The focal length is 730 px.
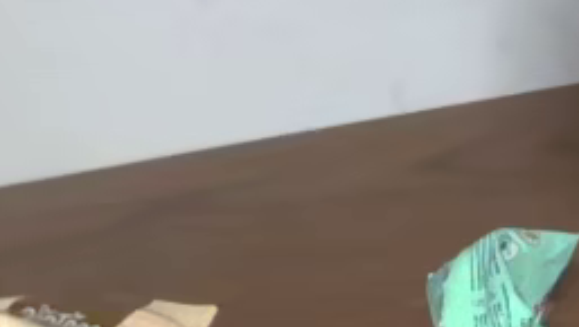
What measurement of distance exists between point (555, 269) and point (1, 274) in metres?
0.410

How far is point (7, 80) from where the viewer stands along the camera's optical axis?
0.669 m

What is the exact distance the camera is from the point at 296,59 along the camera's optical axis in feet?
2.037

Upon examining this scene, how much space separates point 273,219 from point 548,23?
26.5 centimetres

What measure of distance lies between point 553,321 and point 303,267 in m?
0.162

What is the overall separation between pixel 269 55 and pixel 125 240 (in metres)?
0.194

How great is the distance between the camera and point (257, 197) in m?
0.558

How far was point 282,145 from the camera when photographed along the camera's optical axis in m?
0.634

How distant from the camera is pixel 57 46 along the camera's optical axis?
647 mm

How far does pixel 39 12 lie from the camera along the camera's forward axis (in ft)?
2.084

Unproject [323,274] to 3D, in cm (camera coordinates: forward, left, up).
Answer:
(44.3, -2.1, -6.8)

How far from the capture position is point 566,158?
0.490 meters

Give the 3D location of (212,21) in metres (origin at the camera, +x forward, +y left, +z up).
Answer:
(0.617, 0.062, 0.114)

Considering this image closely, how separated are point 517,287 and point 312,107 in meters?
0.358

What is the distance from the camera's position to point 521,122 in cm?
55.5

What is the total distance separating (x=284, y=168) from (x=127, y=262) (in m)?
0.149

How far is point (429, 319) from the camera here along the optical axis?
1.244 ft

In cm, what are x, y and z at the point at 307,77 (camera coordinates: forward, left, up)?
(62.7, -1.6, 7.0)
